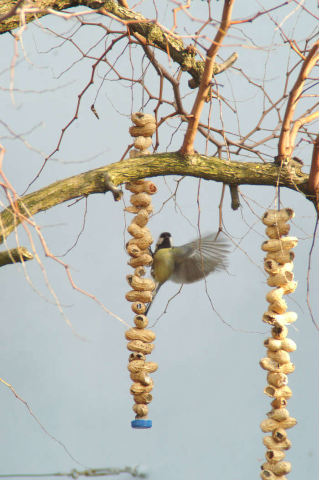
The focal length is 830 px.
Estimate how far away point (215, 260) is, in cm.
120.8
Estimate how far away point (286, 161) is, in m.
1.144
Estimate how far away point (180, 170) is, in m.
1.125
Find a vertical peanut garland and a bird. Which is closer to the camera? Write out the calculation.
Vertical peanut garland: at (136, 280), depth: about 112.1 cm
Bird: at (187, 260), depth: about 124.6 cm
Depths: 112.1 < 124.6
Closer to the camera: vertical peanut garland
